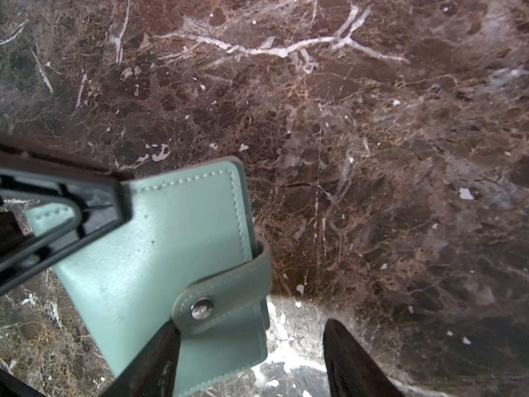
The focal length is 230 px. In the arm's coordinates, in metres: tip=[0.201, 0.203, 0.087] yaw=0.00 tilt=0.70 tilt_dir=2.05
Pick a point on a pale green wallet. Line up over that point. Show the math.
Pale green wallet: pixel (186, 252)
Going straight down, the gripper lands at: (253, 326)
Error right in the image ~ -0.017 m
Error up in the image ~ 0.032 m
Image right, in the arm's axes = (cos(yaw), sin(yaw)) = (cos(0.00), sin(0.00)) = (1.000, 0.000)
Image up, in the arm's axes = (-sin(yaw), cos(yaw)) = (0.000, 1.000)
Move = error right * image right + error up * image up = -0.017 * (1.000, 0.000) + 0.032 * (0.000, 1.000) = (-0.017, 0.032) m
New position = tip + move = (0.201, 0.203) + (-0.017, 0.032) = (0.184, 0.235) m
Distance to move = sqrt((-0.017)**2 + 0.032**2) = 0.036 m
Lined up already (within 0.02 m)? 0.036 >= 0.02, so no
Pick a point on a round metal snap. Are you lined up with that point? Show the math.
Round metal snap: pixel (202, 308)
Going straight down, the gripper lands at: (253, 326)
Error right in the image ~ -0.014 m
Error up in the image ~ 0.011 m
Image right, in the arm's axes = (cos(yaw), sin(yaw)) = (cos(0.00), sin(0.00)) = (1.000, 0.000)
Image up, in the arm's axes = (-sin(yaw), cos(yaw)) = (0.000, 1.000)
Move = error right * image right + error up * image up = -0.014 * (1.000, 0.000) + 0.011 * (0.000, 1.000) = (-0.014, 0.011) m
New position = tip + move = (0.201, 0.203) + (-0.014, 0.011) = (0.187, 0.214) m
Distance to move = sqrt((-0.014)**2 + 0.011**2) = 0.018 m
Lined up (within 0.02 m)? 0.018 < 0.02, so yes
